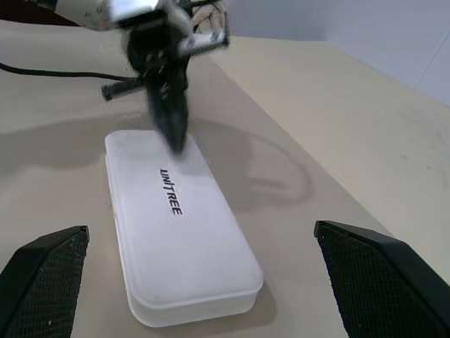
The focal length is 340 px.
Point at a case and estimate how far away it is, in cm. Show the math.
Location: (176, 230)
Endpoints: (116, 233), (231, 213)
Span in the image = sqrt((231 - 116)**2 + (233 - 213)**2) = 117 px
Physical span ~ 8.3 cm
Distance from the camera = focal length * physical span / span in the image = 340 * 8.3 / 117 = 24.1 cm
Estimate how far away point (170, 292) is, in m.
0.19
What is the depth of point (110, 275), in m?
0.22
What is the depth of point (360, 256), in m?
0.08
